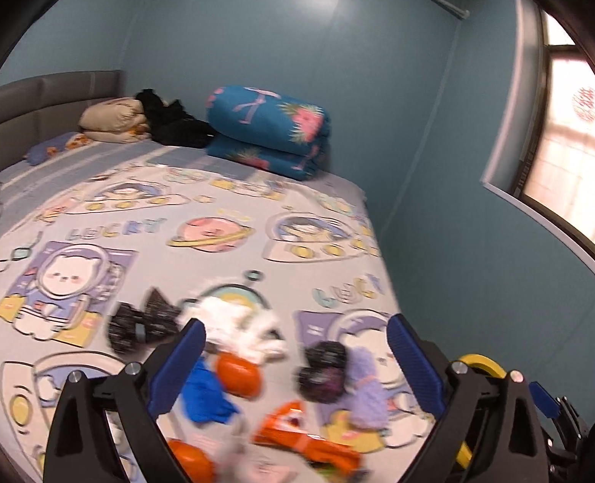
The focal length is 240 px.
### what's the real distance the spot at <290, 316> to the bed at <227, 209>
Give it in cm.
38.7 centimeters

### I want to know how far the bed at <227, 209> is from the camera. Give it in cm.
63.5 centimeters

### Which is closer to where the photo was taken from, the spot at <428, 154> or the spot at <264, 409>?
The spot at <264, 409>

### Tell me the distance from the viewpoint to the spot at <232, 363>. Give it in cm.
24.4 centimeters

### Can you tell how far the spot at <338, 429> is from the camera? Give it in cm.
21.4 centimeters

### Which of the two, the spot at <345, 164> or the spot at <290, 316>, is further from the camera?
The spot at <345, 164>

